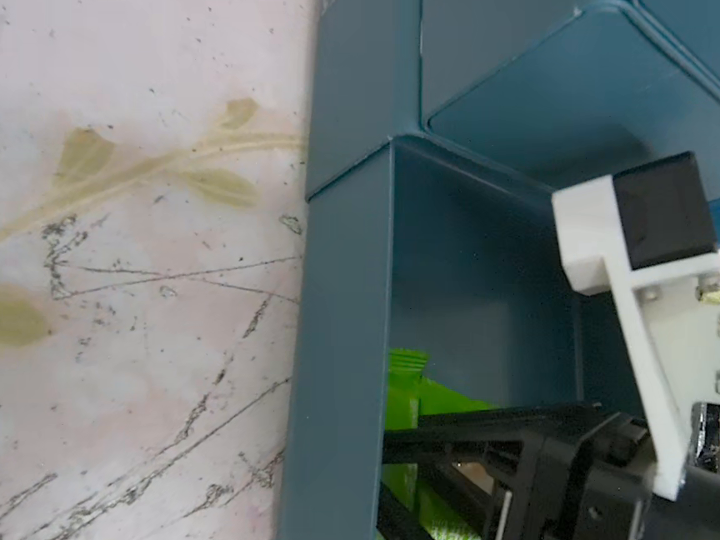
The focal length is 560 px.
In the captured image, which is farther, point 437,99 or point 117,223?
point 117,223

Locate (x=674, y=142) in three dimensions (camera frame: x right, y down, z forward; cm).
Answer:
(10.5, -4.0, 17.0)

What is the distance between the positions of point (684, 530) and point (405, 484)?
0.304 feet

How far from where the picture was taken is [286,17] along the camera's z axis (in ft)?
0.85

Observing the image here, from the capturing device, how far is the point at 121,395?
19.4 centimetres

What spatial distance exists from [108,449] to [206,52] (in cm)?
13.8

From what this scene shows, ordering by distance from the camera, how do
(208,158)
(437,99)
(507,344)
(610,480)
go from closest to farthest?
(610,480), (437,99), (208,158), (507,344)

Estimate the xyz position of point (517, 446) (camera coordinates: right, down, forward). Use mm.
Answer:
(46, 48, 157)

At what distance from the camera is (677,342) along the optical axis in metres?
0.14

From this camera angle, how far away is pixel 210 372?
0.686 feet

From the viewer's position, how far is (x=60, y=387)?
0.614ft

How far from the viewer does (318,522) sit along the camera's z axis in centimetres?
17.9

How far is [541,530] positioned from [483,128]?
11.2cm

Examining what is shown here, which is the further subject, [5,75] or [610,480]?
[5,75]

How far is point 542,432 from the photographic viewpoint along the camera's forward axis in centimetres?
15.0

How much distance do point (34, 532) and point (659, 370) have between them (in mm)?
176

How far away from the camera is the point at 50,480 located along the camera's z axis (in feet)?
0.59

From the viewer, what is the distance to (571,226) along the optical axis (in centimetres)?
16.4

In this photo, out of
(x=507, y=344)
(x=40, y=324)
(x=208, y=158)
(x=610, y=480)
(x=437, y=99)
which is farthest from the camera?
(x=507, y=344)

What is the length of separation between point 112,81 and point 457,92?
0.12m

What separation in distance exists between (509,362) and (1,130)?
21.8 centimetres

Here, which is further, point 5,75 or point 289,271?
point 289,271

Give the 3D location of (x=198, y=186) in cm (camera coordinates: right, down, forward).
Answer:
(-5.5, -2.8, 22.2)
